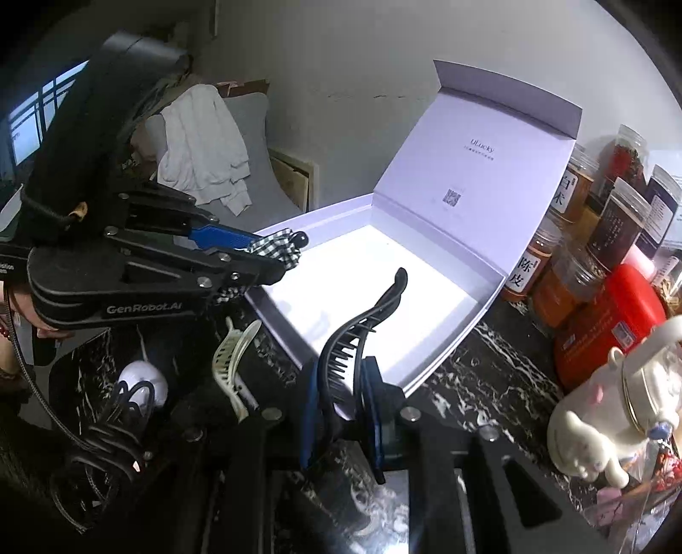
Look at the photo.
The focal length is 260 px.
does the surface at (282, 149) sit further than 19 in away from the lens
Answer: yes
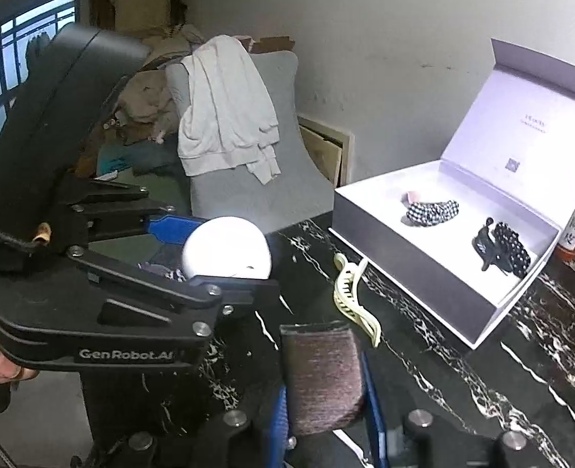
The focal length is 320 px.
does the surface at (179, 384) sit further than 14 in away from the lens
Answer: no
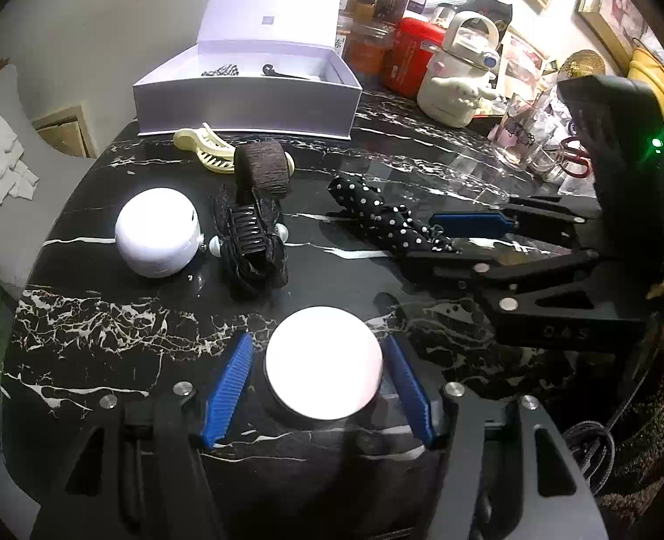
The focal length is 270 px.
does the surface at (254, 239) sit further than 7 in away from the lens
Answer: no
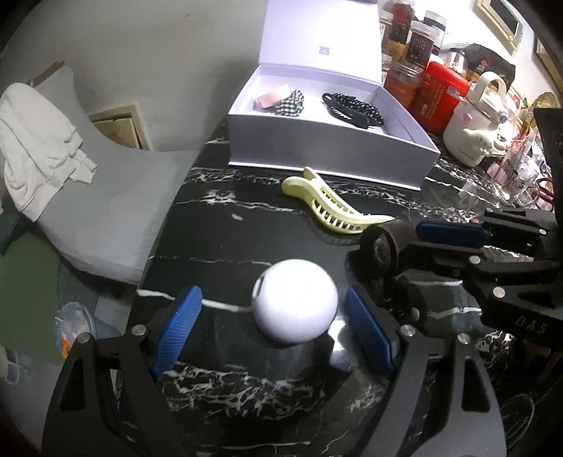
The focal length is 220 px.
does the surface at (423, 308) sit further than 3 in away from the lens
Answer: yes
